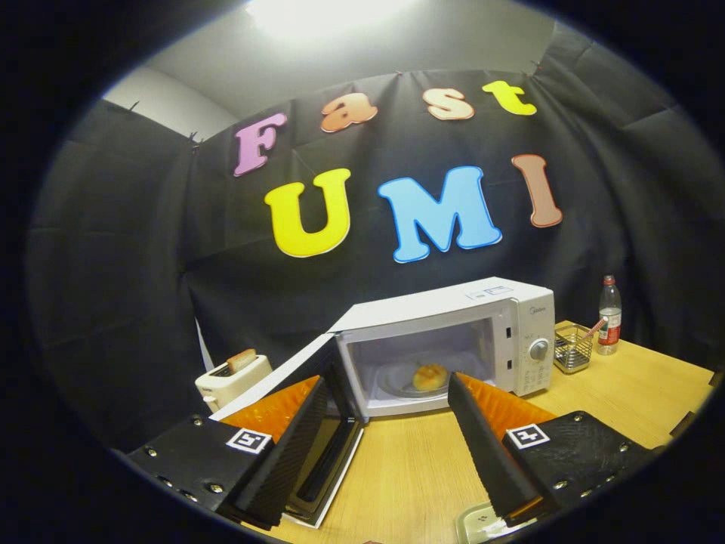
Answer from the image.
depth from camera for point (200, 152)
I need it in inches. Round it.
about 35 in

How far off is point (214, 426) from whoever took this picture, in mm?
about 65 mm

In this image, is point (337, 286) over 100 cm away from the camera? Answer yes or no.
no

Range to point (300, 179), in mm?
about 788 mm

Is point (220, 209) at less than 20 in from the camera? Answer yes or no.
no

